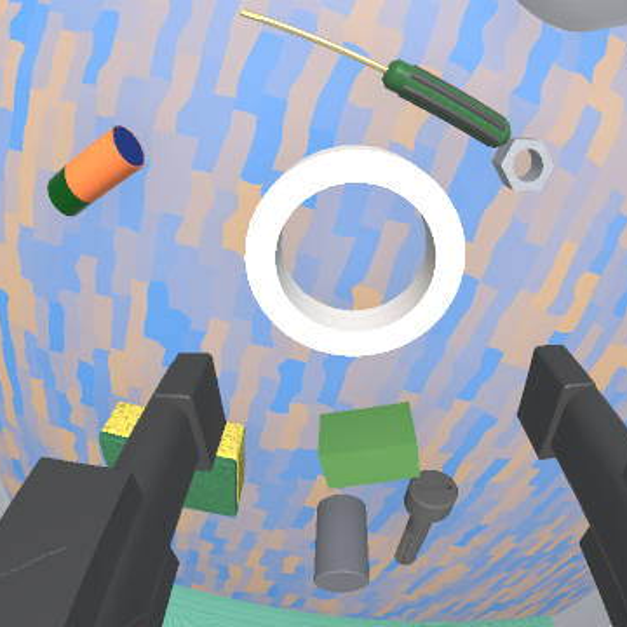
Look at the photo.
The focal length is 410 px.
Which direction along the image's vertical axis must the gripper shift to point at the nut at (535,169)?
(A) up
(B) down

A

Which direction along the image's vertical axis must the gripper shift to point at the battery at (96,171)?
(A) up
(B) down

A

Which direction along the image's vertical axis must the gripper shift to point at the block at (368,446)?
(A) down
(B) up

A

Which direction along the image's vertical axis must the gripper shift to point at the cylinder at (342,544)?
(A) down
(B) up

A

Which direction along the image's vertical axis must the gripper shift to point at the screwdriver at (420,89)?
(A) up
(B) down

A

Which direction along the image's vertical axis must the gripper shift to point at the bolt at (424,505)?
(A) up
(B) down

B

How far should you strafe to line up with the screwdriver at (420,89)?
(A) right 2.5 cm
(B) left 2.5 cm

A

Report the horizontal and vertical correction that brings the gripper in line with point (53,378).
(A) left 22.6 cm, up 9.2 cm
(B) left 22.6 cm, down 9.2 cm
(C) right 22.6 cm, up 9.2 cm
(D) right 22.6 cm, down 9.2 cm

B

